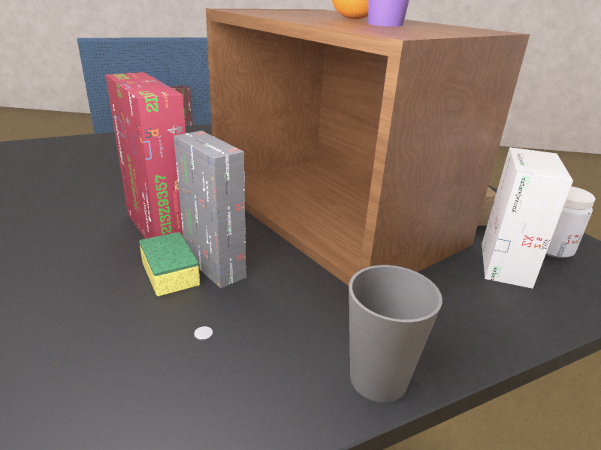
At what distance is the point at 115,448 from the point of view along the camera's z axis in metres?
0.38

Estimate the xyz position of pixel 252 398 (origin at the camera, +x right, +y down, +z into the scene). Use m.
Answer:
(-0.046, 0.169, 0.429)

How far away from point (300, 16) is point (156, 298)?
1.481 ft

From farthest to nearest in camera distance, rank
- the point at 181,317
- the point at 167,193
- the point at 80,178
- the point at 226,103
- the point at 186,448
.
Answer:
the point at 80,178 → the point at 226,103 → the point at 167,193 → the point at 181,317 → the point at 186,448

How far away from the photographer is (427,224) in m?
0.59

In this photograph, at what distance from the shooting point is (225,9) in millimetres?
705

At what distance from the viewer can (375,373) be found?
41.1 centimetres

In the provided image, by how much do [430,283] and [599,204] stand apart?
2458mm

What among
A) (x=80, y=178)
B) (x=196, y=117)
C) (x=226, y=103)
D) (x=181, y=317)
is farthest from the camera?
(x=196, y=117)

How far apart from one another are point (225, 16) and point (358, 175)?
376mm

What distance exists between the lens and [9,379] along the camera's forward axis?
436mm

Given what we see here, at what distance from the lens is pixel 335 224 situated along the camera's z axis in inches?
28.04

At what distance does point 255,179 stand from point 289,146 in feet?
0.35

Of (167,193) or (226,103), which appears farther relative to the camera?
(226,103)

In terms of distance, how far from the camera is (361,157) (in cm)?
85.2

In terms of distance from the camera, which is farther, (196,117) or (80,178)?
(196,117)

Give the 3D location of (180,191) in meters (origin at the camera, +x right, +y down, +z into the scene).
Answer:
(-0.158, -0.044, 0.584)

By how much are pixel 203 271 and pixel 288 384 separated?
8.71 inches

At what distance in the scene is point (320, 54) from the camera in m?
0.85

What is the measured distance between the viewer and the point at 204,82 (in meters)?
2.15

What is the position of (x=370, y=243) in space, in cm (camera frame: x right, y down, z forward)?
(8.5, 2.2, 53.8)

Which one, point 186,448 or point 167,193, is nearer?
point 186,448

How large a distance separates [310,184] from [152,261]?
1.225ft
